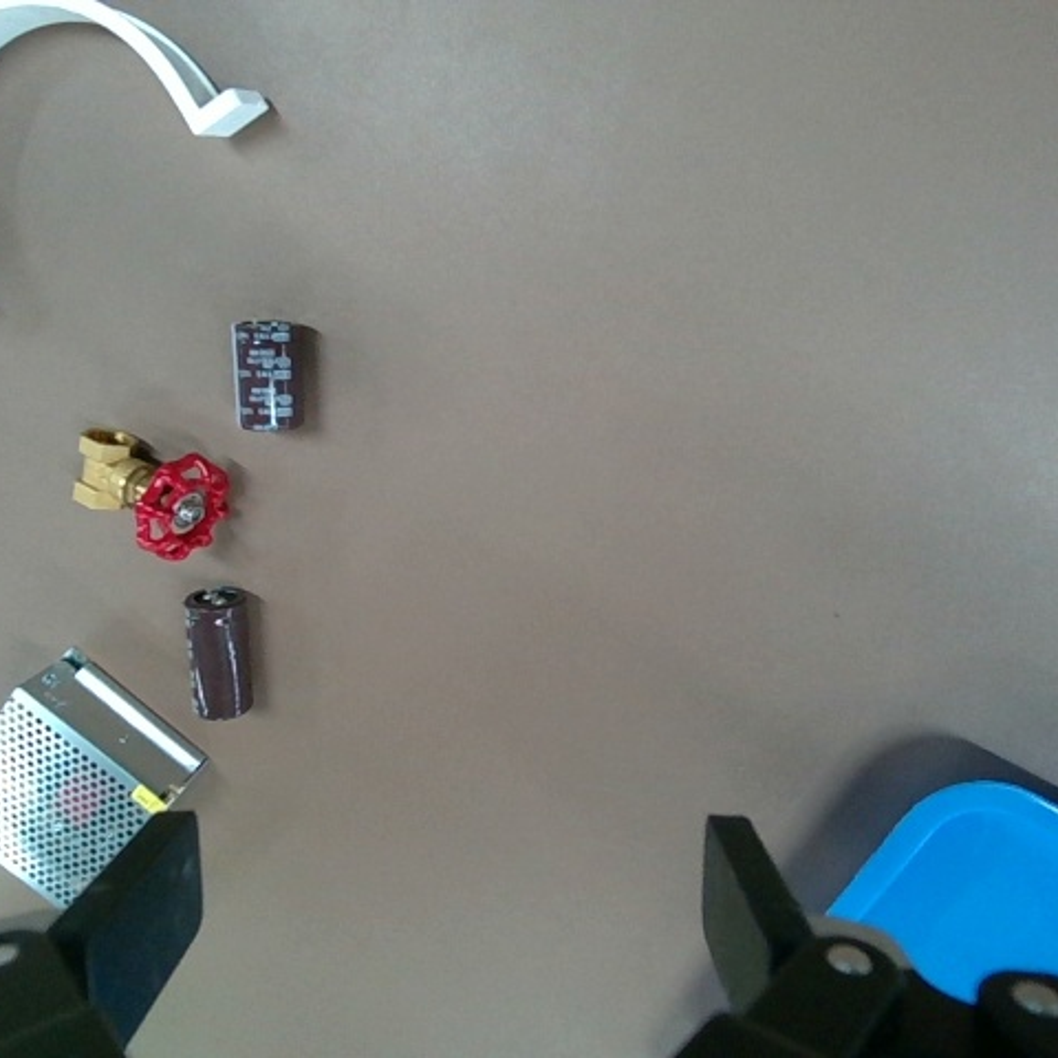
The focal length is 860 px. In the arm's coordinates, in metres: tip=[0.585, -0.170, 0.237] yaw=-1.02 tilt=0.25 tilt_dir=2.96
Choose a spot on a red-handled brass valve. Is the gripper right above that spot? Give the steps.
Red-handled brass valve: at (157, 492)
Spot straight below the gripper: (568, 533)
Error right in the image ≈ -0.179 m
Error up in the image ≈ 0.024 m
Image right, in the arm's axes = (cos(yaw), sin(yaw)) = (cos(-1.02), sin(-1.02)) = (0.523, -0.852)
Image up, in the arm's axes = (-sin(yaw), cos(yaw)) = (0.852, 0.523)
Move = error right × image right + error up × image up = -0.179 × (0.523, -0.852) + 0.024 × (0.852, 0.523) = (-0.073, 0.165) m
Goal = tip + move = (0.585, -0.170) + (-0.073, 0.165) = (0.512, -0.005) m
Length of the move = √((-0.073)² + 0.165²) = 0.180 m
Lined up (within 0.02 m)? 0.180 ≥ 0.02, so no
